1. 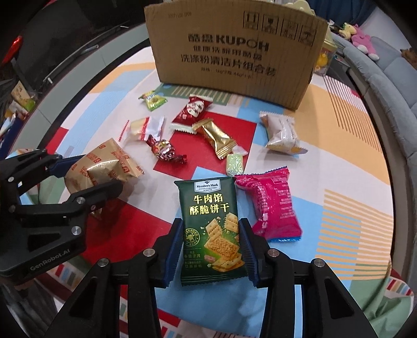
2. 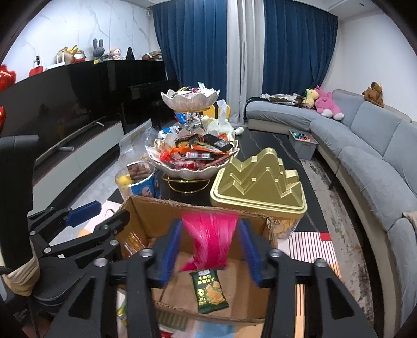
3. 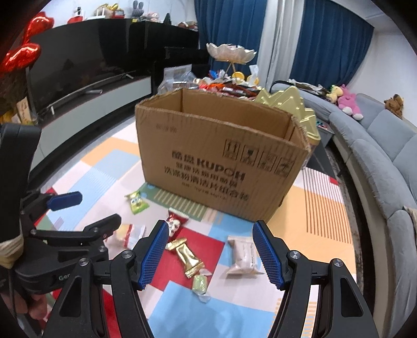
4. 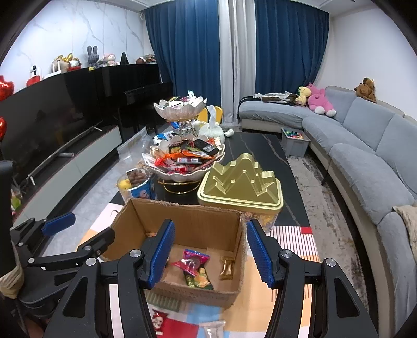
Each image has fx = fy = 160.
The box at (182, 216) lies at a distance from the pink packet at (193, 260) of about 99 mm.
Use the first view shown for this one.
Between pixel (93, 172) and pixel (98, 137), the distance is 137 mm.
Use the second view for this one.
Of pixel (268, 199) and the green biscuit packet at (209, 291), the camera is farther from pixel (268, 199).
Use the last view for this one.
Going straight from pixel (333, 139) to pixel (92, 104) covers 2316 mm.
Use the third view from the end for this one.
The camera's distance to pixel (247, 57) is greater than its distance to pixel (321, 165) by 484 mm.
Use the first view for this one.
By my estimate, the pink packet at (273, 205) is 120 mm from the camera.
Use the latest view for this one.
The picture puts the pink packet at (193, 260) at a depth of 301 mm.
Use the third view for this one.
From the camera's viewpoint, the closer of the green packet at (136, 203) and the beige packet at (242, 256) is the beige packet.
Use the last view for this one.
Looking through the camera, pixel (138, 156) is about 550 mm away.
